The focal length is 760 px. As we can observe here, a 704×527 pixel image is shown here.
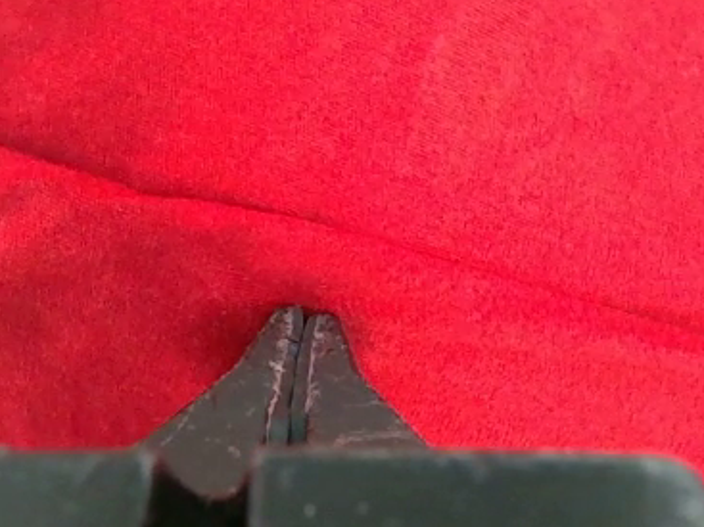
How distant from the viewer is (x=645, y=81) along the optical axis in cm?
13.6

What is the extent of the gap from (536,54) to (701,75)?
31mm

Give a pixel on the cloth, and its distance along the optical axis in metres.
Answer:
(292, 267), 0.136 metres

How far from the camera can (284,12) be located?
0.136m

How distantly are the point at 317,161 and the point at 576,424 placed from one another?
0.219ft

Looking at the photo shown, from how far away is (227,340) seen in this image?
0.459 ft

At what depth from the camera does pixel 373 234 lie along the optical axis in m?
0.136

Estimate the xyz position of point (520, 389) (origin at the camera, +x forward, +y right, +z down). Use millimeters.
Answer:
(138, 31, 23)

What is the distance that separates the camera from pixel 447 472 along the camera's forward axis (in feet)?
0.112

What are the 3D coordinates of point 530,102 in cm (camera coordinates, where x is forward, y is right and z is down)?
(13.4, 3.2, -2.9)

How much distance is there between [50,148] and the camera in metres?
0.137

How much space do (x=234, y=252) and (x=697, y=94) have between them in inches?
3.47

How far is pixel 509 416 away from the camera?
0.138m

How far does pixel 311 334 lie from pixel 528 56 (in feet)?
0.205

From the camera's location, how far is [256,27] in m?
0.136
